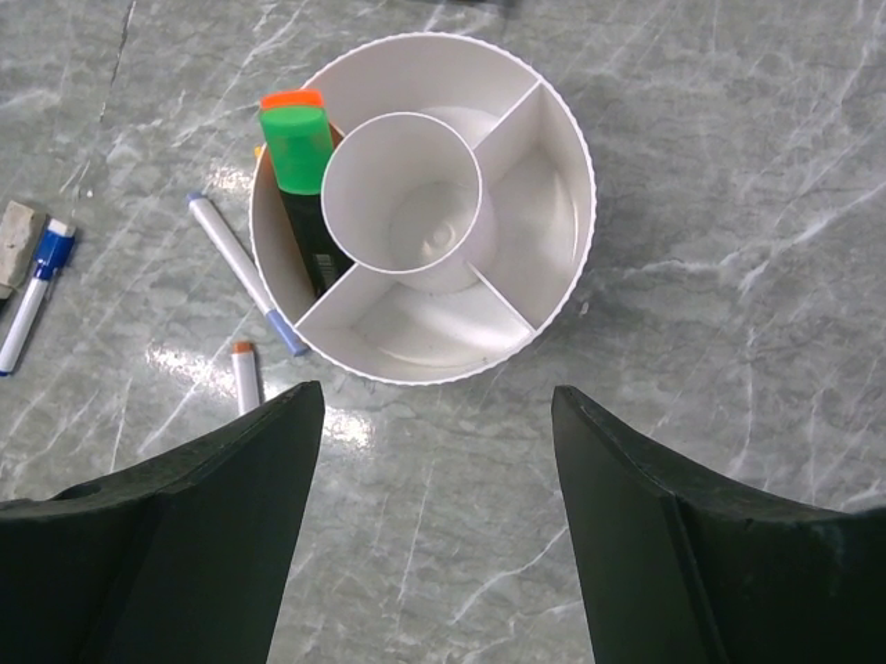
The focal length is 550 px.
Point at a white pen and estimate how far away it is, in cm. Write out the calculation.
Location: (201, 206)
Edges: (192, 194), (303, 353)
Span in the image = √((303 - 192)² + (353 - 194)²) = 194 px
Actual span ≈ 12.2 cm
Distance = focal length × actual span / span in the image = 550 × 12.2 / 194 = 34.6 cm
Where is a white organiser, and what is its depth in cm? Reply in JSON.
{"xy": [460, 201], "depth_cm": 29.6}
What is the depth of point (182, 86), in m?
0.349
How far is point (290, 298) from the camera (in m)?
0.248
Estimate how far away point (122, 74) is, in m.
0.355
